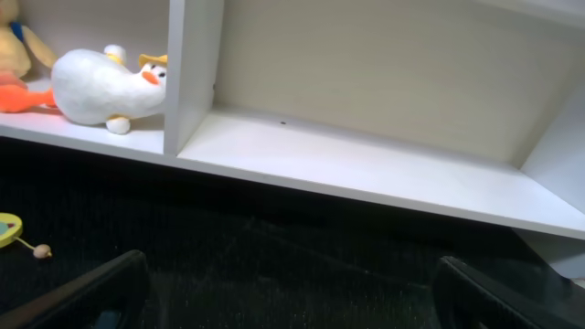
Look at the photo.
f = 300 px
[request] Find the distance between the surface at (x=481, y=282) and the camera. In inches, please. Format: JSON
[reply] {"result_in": 2.9}
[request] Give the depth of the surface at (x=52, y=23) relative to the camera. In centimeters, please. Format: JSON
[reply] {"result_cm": 38.9}
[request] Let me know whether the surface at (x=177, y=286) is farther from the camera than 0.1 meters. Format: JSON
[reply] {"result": true}
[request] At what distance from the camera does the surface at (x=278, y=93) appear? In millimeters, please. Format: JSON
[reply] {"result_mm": 457}
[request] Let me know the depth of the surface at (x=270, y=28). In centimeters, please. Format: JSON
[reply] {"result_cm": 41.5}
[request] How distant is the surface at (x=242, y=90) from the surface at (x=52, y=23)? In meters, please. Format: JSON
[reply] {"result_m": 0.258}
